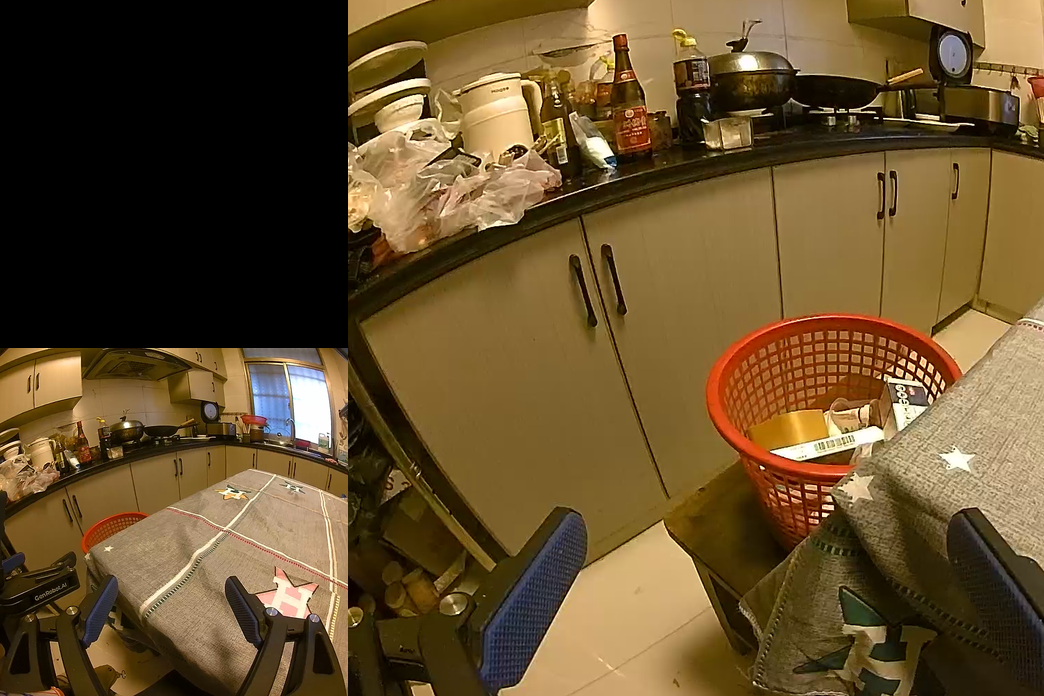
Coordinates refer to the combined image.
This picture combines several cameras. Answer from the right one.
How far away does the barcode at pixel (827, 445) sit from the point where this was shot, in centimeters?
33.9 centimeters

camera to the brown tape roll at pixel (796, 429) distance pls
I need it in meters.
0.361 meters

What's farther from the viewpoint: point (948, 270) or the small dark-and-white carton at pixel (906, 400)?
Point (948, 270)

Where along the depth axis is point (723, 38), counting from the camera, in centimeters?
112.8 centimeters

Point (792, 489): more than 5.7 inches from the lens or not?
Yes

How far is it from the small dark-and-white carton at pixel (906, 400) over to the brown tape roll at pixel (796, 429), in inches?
4.0 inches

